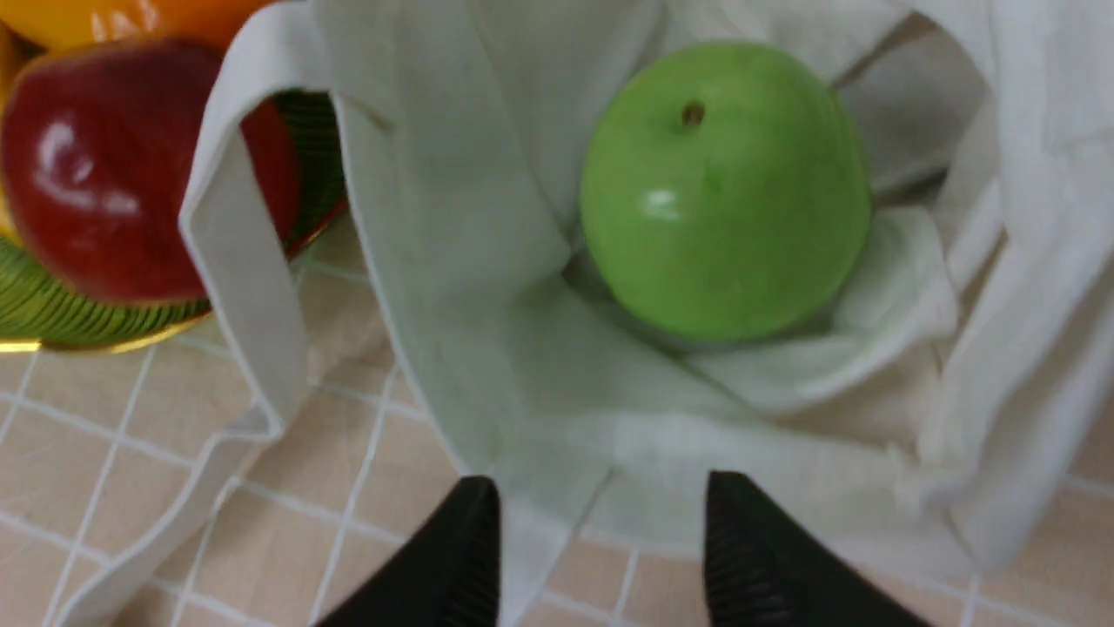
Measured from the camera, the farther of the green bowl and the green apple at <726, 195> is the green bowl.
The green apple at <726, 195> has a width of 8 cm.
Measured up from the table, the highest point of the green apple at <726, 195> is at 8 cm.
